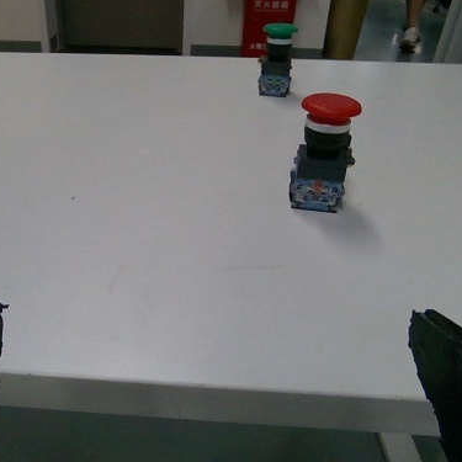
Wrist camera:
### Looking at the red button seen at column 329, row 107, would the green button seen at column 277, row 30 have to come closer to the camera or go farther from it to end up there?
closer

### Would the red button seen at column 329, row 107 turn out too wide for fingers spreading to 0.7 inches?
yes

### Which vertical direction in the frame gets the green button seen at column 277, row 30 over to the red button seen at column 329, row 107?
down

